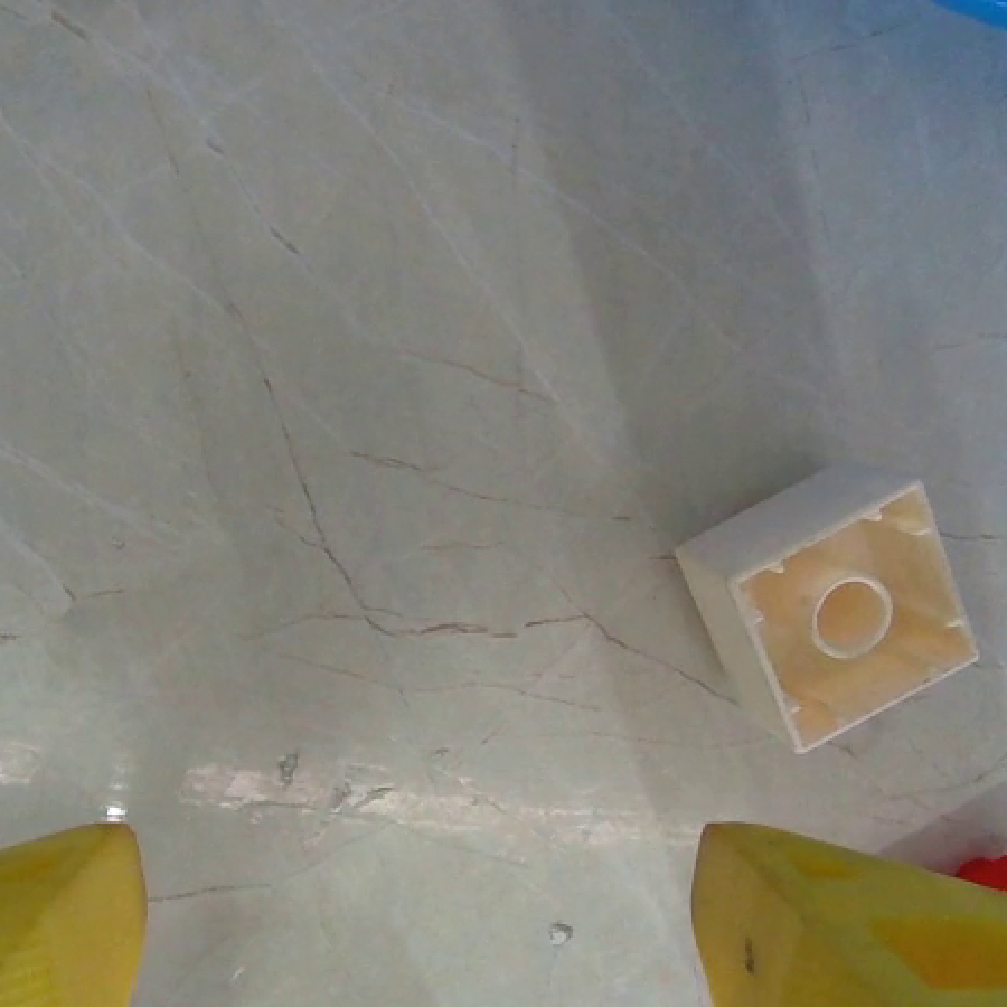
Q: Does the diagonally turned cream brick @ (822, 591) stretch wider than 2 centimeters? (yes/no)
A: yes
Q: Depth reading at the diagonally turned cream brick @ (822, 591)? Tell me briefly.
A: Estimated at 12.8 centimeters.
